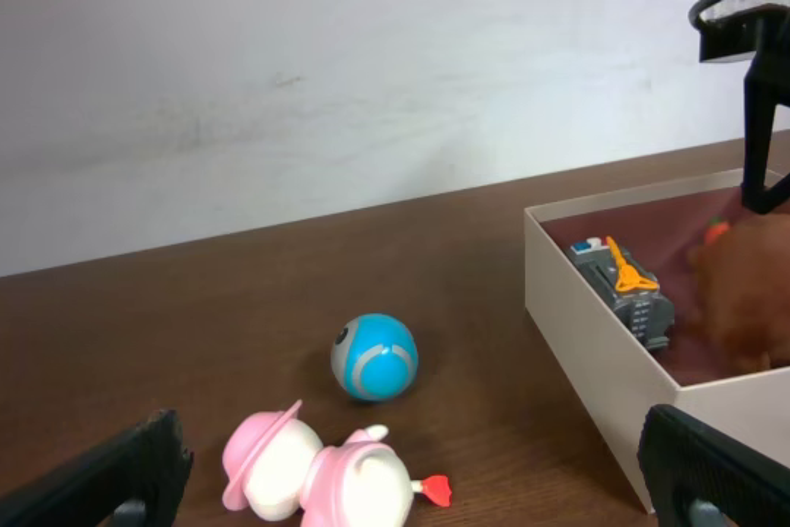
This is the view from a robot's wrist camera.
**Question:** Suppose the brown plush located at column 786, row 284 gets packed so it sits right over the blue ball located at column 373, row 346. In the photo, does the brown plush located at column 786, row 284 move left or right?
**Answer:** left

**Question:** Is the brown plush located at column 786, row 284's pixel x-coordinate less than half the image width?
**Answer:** no

